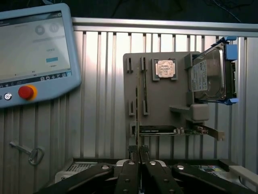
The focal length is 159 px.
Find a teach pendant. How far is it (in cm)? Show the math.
Location: (32, 52)
Edge pixels: (27, 9), (41, 100)
Apparent size = sqrt((41 - 27)^2 + (100 - 9)^2) = 92 px
Physical size: about 22.7 cm
Distance = focal length * physical size / apparent size = 159 * 22.7 / 92 = 39.2 cm
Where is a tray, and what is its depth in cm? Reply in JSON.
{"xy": [161, 101], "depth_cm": 41.3}
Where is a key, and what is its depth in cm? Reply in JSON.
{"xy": [32, 153], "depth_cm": 40.5}
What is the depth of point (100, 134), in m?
0.413
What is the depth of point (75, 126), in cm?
41.2
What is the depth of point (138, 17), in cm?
125.0
